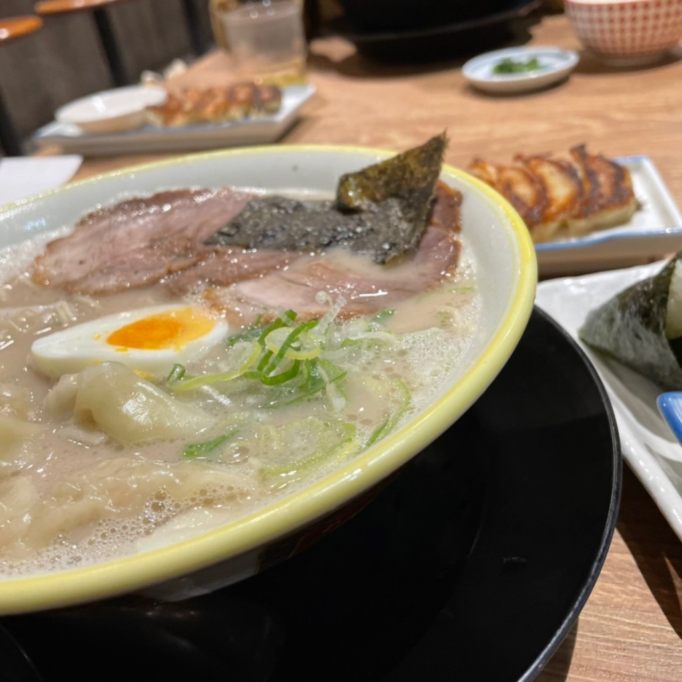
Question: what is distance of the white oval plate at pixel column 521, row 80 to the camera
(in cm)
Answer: 76.2

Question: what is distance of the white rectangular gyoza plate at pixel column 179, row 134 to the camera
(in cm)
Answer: 75.4

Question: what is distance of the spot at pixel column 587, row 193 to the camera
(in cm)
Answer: 55.3

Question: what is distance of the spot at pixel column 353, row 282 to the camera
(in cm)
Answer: 45.9

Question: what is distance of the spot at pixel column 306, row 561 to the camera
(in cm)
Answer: 39.4

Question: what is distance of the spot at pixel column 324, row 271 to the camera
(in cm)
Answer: 46.7

